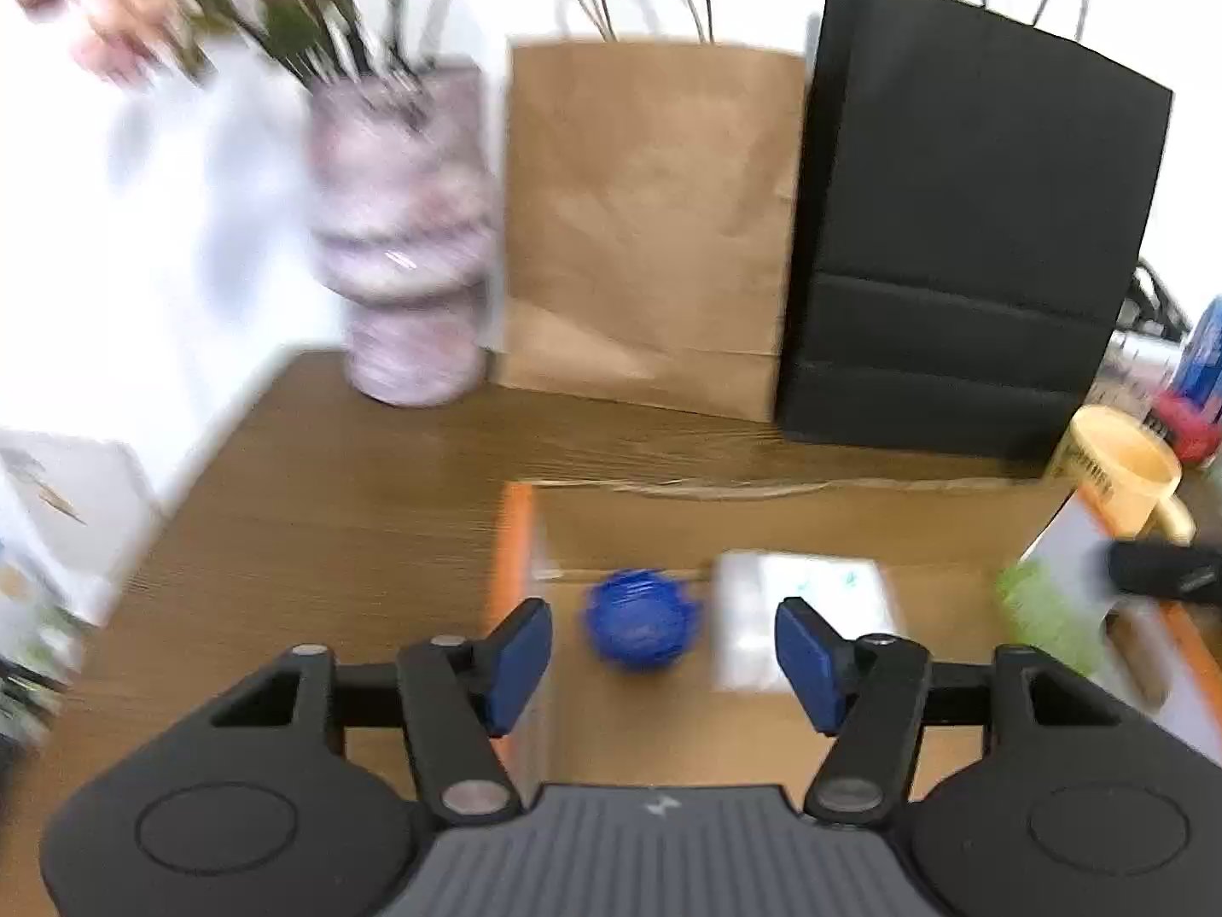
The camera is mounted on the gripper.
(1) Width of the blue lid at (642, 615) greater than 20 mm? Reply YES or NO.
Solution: YES
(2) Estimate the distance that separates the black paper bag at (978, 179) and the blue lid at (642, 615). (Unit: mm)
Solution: ~332 mm
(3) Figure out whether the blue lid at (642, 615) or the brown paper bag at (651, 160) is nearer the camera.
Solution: The blue lid is nearer.
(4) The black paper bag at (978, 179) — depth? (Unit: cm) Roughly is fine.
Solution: Somewhere near 35 cm.
